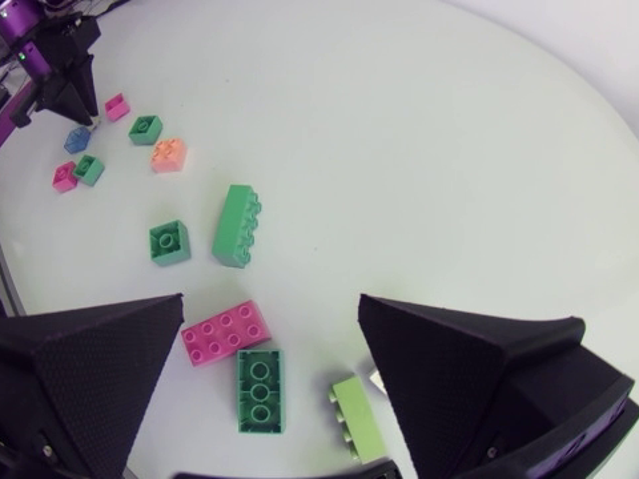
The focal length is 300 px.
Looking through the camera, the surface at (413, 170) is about 11.0 in away.
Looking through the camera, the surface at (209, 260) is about 9.9 in away.
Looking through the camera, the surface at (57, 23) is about 5.7 in away.
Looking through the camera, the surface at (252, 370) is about 7.7 in away.
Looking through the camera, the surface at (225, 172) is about 11.3 in away.
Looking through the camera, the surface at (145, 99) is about 13.8 in away.
